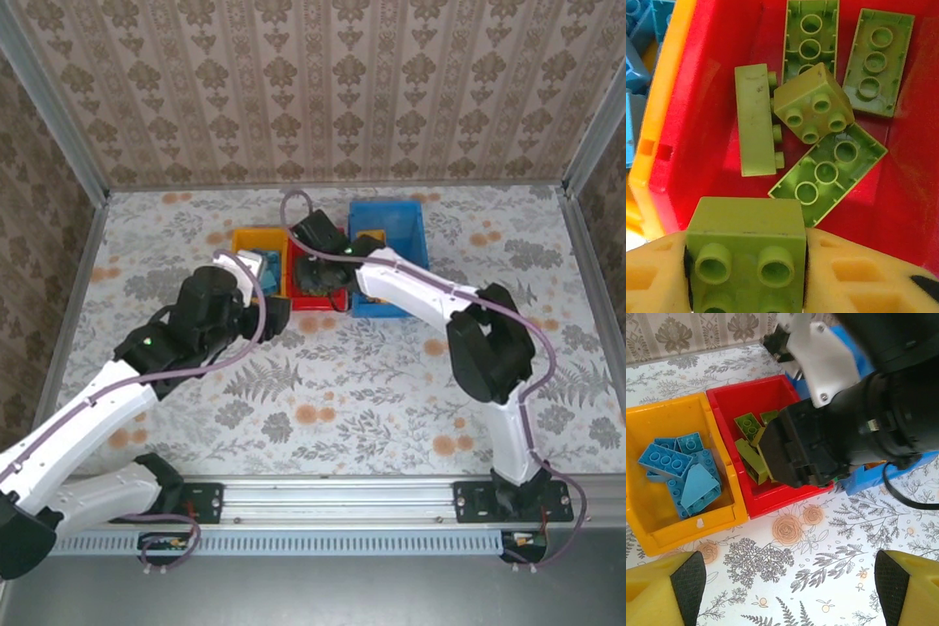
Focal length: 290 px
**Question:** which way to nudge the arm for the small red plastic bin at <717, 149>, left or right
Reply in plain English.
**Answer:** Aligning the TCP with the small red plastic bin at <717, 149> requires a shift to the left.

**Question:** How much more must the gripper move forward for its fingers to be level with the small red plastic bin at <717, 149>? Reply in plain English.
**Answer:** Along the tool axis, the small red plastic bin at <717, 149> sits beyond the tool tip by 3.3 inches.

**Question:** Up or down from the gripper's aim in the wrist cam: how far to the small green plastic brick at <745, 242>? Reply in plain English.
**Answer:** Aligning the fingers with the small green plastic brick at <745, 242>, as seen in the wrist camera, takes a vertical move of 0.6 inches up.

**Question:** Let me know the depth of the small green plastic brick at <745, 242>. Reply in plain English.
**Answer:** The range from the camera to the small green plastic brick at <745, 242> is 3.0 inches.

